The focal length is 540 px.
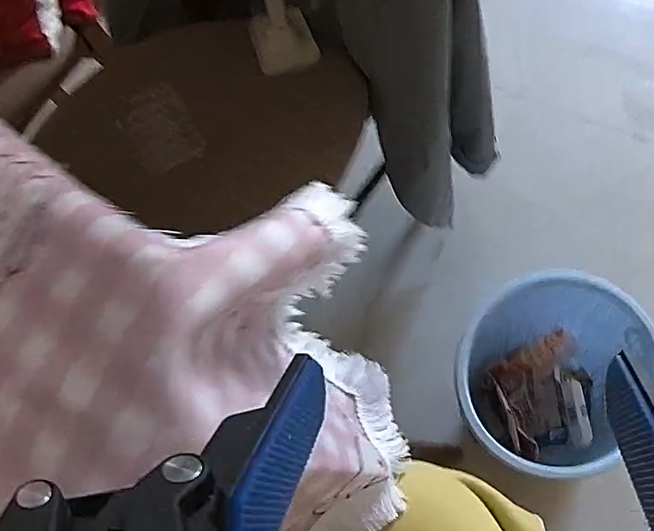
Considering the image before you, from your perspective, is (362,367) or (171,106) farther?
(171,106)

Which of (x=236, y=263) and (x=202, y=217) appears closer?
(x=236, y=263)

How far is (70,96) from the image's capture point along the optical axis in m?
0.671

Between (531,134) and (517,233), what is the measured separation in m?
0.233

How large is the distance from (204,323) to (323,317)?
76.3 centimetres

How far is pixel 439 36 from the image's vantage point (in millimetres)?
486

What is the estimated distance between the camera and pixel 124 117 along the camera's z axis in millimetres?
625

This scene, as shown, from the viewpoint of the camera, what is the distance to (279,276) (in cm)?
19.8

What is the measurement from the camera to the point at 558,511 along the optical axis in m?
0.700

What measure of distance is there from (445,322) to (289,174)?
0.438m

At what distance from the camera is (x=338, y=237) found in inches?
9.26

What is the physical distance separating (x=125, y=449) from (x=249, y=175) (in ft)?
1.428

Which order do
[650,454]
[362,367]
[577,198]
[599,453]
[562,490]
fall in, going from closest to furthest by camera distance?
[650,454] → [362,367] → [599,453] → [562,490] → [577,198]

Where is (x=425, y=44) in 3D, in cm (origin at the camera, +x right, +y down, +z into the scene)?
(9.0, -21.6, 49.4)

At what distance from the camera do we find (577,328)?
67.0 cm

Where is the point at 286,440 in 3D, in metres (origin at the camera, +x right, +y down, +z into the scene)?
(-0.009, 0.033, 0.101)

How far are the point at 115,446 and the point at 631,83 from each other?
47.71 inches

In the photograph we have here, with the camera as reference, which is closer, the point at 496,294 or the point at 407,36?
the point at 407,36

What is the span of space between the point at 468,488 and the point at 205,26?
66.6cm

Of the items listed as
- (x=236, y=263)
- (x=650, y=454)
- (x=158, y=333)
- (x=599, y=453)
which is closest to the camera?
(x=650, y=454)

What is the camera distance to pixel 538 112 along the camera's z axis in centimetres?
101.8

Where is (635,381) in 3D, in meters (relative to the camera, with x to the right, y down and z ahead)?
(0.061, 0.025, 0.095)

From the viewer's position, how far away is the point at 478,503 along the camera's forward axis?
1.084ft
